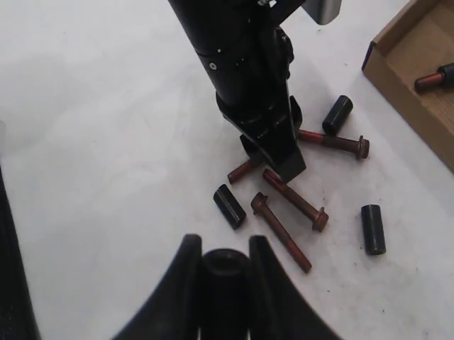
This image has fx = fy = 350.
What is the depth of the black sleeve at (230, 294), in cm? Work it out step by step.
Physical size ≈ 1.3 cm
Edges: (203, 294), (249, 295)
Apparent size = √((249 - 203)² + (295 - 294)²) = 46 px
Depth = focal length × physical size / apparent size = 350 × 1.3 / 46 = 9.9 cm
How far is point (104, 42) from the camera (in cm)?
39.8
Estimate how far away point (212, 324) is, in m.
0.10
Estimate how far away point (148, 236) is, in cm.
31.9
